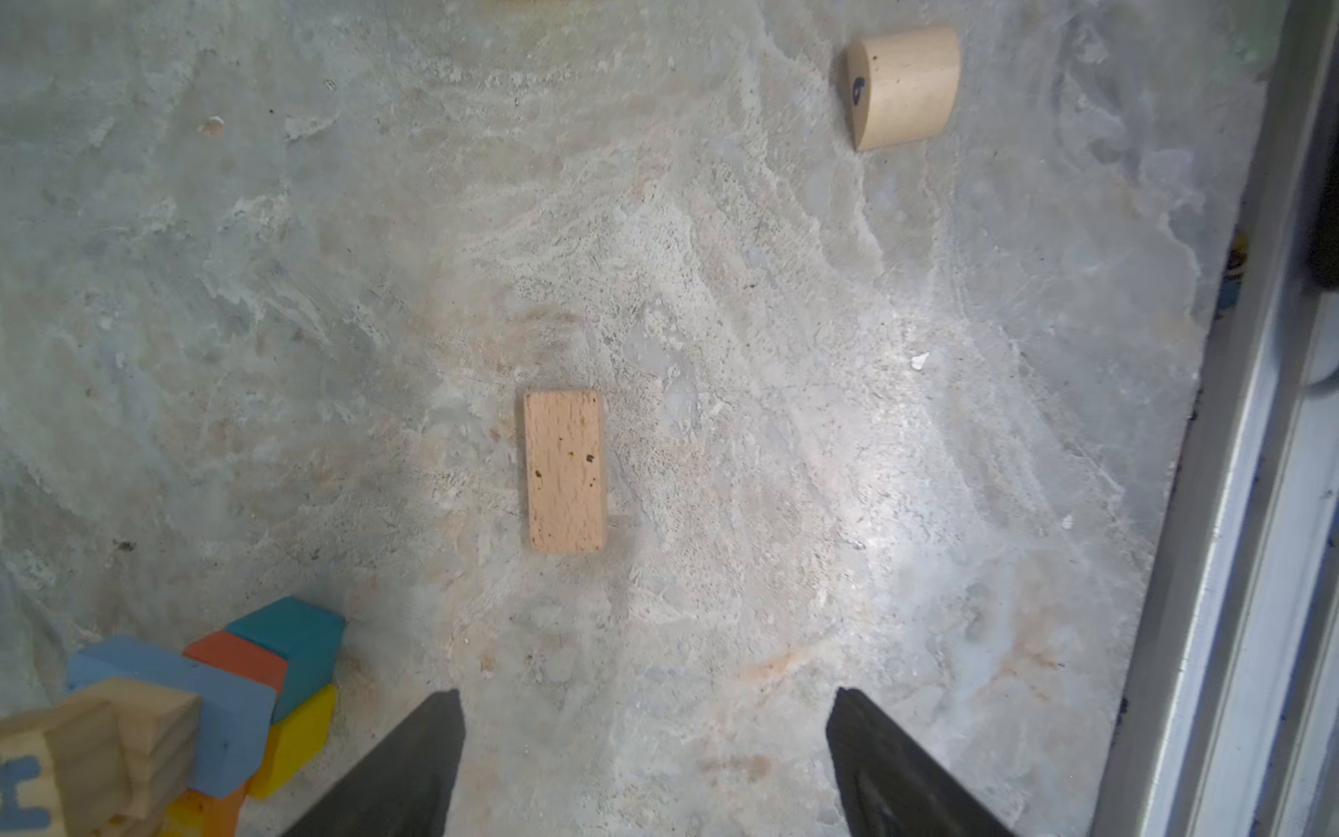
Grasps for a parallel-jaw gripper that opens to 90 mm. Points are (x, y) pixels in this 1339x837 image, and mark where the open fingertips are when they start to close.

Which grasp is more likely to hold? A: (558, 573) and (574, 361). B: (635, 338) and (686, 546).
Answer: A

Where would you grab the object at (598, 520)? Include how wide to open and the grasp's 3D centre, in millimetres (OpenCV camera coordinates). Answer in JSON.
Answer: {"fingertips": [[510, 470], [635, 468]], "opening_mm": 52, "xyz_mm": [-31, 9, 193]}

